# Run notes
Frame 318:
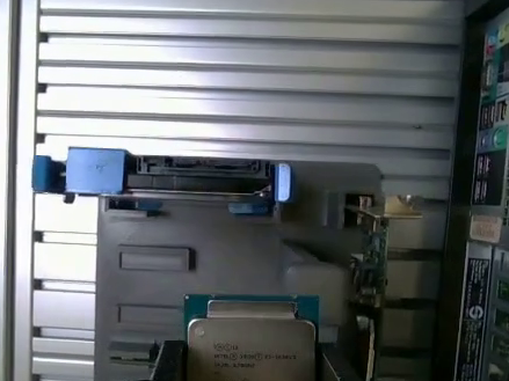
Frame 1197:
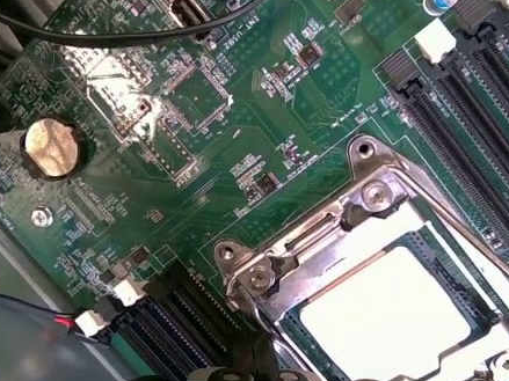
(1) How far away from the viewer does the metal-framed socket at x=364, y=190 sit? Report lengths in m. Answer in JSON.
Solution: {"value_m": 0.141}
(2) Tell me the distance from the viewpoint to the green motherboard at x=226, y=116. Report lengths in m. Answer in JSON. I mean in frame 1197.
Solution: {"value_m": 0.148}
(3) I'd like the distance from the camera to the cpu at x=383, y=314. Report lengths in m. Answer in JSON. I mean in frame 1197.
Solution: {"value_m": 0.149}
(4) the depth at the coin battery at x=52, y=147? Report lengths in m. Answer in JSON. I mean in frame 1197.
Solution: {"value_m": 0.152}
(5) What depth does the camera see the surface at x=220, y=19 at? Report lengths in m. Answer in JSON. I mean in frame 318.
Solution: {"value_m": 0.361}
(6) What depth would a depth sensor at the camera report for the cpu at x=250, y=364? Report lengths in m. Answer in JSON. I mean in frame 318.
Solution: {"value_m": 0.139}
